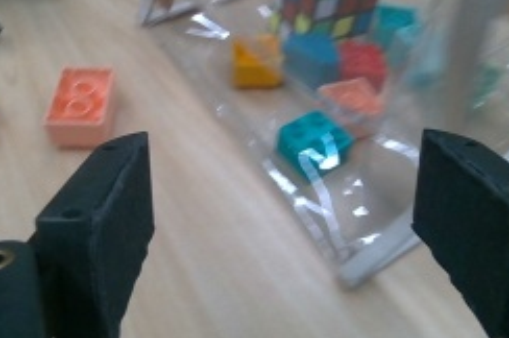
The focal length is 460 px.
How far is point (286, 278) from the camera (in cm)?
22.3
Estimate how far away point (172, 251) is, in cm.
22.7
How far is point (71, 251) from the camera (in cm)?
6.6
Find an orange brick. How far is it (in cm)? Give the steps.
Pixel: (80, 109)
Edges: (49, 108), (113, 108)
Apparent span = 113 - 49 = 64 px
Actual span ≈ 3.5 cm
Distance from the camera = focal length * actual span / apparent span = 460 * 3.5 / 64 = 25.2 cm
